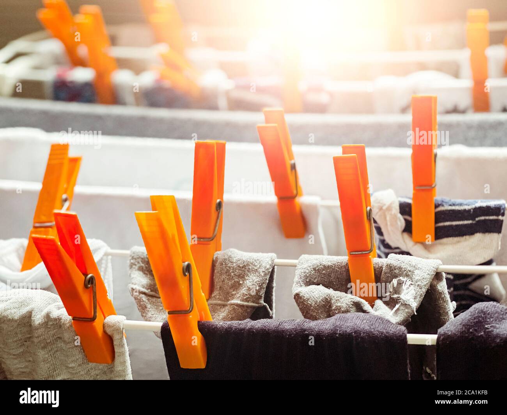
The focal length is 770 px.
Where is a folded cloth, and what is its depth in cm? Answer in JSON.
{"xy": [297, 349], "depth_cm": 32.7}
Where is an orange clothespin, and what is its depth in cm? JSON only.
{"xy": [176, 279], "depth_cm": 32.4}
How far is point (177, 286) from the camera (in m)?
0.325
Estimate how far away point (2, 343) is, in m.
0.363
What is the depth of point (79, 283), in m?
0.338
